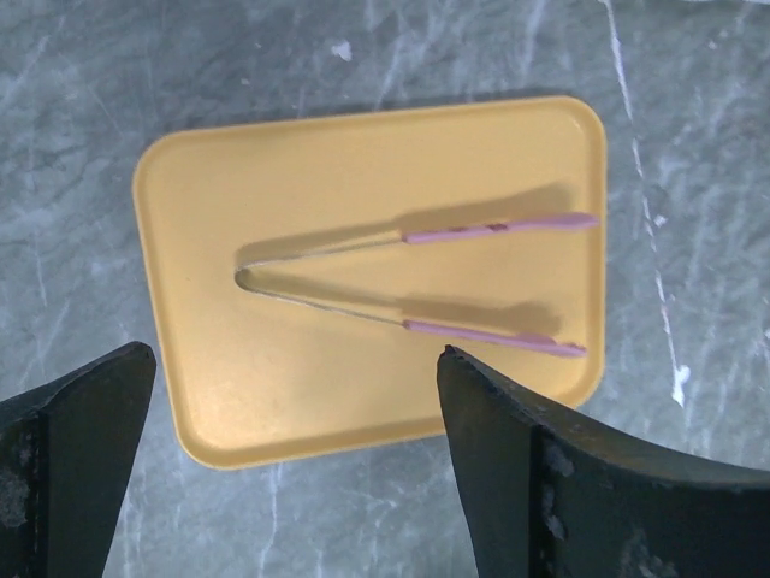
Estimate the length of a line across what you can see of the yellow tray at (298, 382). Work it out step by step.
Real size ≈ 31.6 cm
Edge pixels: (153, 305), (604, 260)
Apparent size = √((604 - 153)² + (305 - 260)²) = 453 px
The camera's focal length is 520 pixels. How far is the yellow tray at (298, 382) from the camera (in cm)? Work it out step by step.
Depth = focal length · real size / apparent size = 520 · 31.6 / 453 = 36.3 cm
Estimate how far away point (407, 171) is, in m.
0.341
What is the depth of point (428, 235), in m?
0.330
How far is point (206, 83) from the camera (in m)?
0.315
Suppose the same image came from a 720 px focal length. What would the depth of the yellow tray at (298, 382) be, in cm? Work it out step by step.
Depth = focal length · real size / apparent size = 720 · 31.6 / 453 = 50.2 cm
